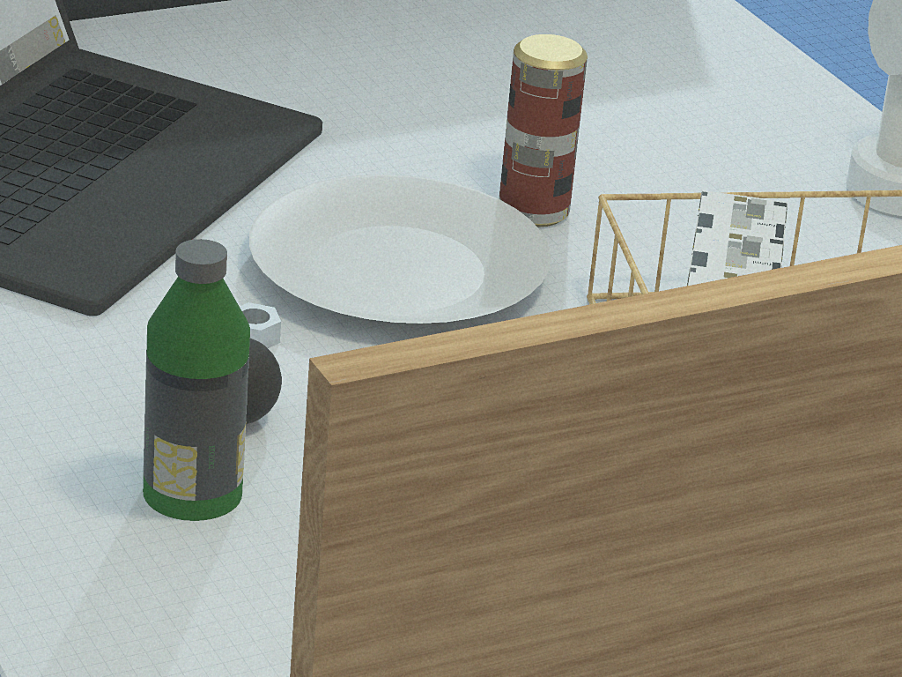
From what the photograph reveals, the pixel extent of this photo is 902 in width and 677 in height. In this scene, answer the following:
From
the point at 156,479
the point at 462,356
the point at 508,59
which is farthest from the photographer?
the point at 508,59

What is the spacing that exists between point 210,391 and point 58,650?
7.08 inches

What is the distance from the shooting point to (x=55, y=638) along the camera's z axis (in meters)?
1.573

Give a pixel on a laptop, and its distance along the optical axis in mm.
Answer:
(115,160), 2046 mm

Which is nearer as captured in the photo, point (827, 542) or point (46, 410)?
point (827, 542)

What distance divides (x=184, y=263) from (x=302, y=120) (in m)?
0.533

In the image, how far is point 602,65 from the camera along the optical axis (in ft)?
7.491

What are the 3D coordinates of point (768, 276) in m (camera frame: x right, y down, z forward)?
(0.127, -0.025, 1.111)

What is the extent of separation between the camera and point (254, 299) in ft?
6.283

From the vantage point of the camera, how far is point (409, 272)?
6.415 ft

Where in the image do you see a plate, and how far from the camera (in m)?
(399,249), 1.984 m

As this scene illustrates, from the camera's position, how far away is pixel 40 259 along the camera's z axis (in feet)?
6.282

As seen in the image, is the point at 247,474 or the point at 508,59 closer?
the point at 247,474

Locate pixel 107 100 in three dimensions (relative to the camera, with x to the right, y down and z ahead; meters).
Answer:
(-0.264, -0.183, 2.130)

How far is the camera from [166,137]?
82.11 inches

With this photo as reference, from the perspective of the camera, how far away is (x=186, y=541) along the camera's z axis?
1664 millimetres

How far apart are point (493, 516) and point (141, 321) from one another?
2.717 ft

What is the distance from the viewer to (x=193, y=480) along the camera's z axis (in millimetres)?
1667

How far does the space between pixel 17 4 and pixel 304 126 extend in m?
0.244
